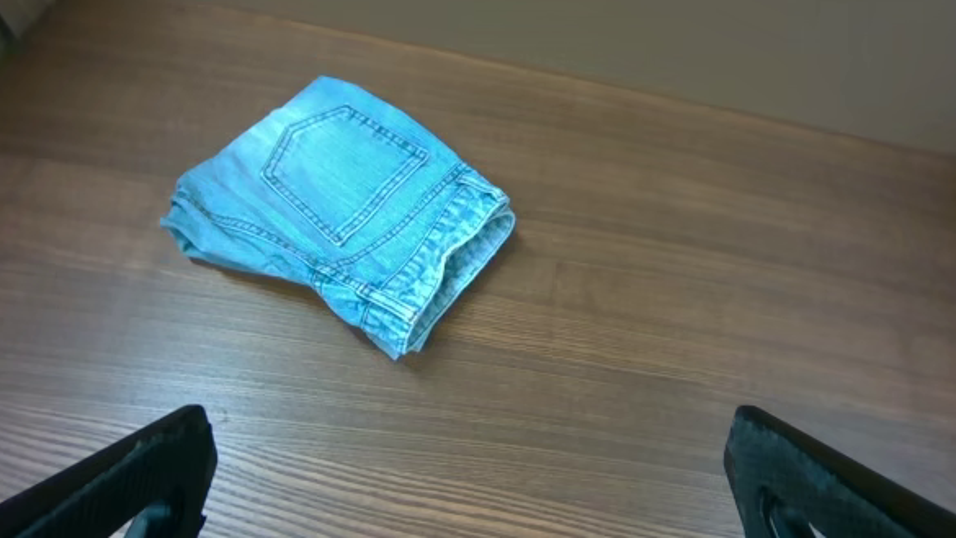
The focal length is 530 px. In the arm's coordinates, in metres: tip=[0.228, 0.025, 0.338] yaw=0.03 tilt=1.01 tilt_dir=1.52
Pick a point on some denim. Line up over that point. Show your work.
Denim: pixel (337, 203)
Where the gripper would land: (412, 536)
Gap right in the image ≈ -0.090 m
Gap up in the image ≈ 0.272 m
Image right, in the arm's axes = (cos(yaw), sin(yaw)) = (cos(0.03), sin(0.03)) = (1.000, 0.030)
Image up, in the arm's axes = (-sin(yaw), cos(yaw)) = (-0.030, 1.000)
Move = gap right × image right + gap up × image up = -0.090 × (1.000, 0.030) + 0.272 × (-0.030, 1.000) = (-0.098, 0.269) m
Goal = tip + move = (0.228, 0.025) + (-0.098, 0.269) = (0.130, 0.294) m
Length of the move = √((-0.098)² + 0.269²) = 0.286 m
Already lined up (within 0.02 m)? 0.286 ≥ 0.02, so no
